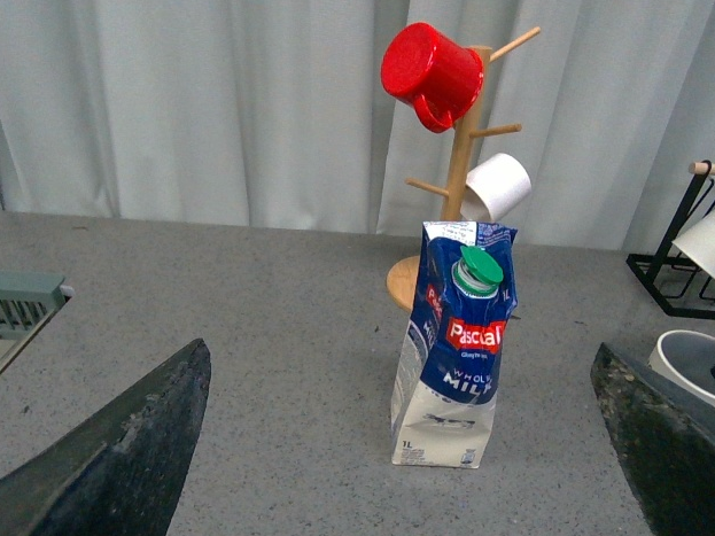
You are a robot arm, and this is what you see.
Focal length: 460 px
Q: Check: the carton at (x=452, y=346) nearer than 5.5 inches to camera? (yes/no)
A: No
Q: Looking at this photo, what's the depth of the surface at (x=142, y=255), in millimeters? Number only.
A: 631
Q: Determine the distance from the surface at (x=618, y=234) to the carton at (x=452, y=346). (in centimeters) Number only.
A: 55.3
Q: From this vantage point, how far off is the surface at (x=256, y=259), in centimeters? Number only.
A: 63.8
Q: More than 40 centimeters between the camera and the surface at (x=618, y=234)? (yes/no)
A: Yes
